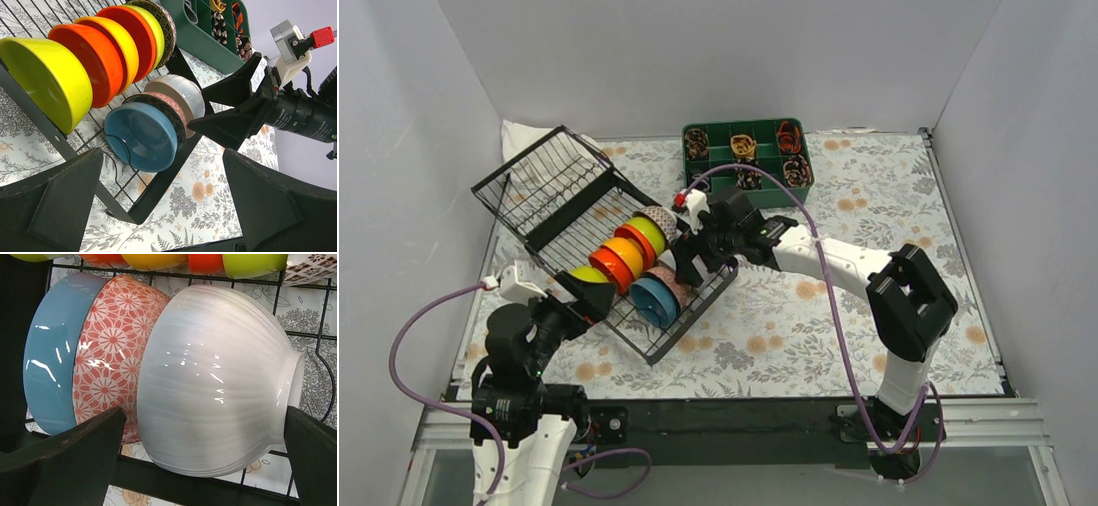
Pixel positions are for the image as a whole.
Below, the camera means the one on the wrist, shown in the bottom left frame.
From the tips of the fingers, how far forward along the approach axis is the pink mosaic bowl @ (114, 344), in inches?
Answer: Approximately 0.9 in
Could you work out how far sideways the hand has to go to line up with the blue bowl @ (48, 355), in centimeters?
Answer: Left: 8.1 cm
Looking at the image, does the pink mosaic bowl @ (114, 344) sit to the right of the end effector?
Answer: No
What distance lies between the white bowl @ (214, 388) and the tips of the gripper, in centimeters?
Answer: Approximately 2.8 cm
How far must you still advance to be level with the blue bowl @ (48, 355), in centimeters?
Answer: Approximately 2.2 cm
